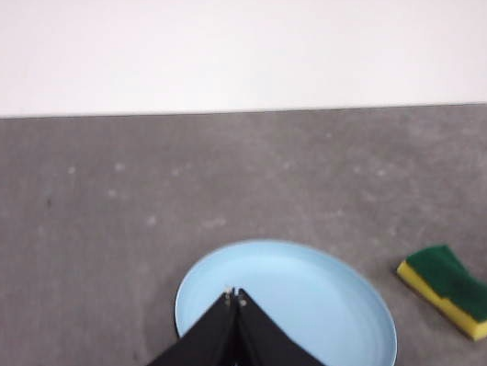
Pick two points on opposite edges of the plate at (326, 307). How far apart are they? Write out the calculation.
Real span ≈ 20.2 cm
Opposite edges: (185, 275), (395, 332)
Apparent span = √((395 - 185)² + (332 - 275)²) = 218 px
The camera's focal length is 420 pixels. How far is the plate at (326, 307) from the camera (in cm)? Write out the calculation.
Distance = focal length × real span / apparent span = 420 × 20.2 / 218 = 38.9 cm
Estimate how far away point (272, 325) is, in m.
0.104
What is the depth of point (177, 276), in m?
0.443
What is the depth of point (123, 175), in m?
0.600
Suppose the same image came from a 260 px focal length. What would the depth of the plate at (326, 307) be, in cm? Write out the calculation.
Distance = focal length × real span / apparent span = 260 × 20.2 / 218 = 24.1 cm
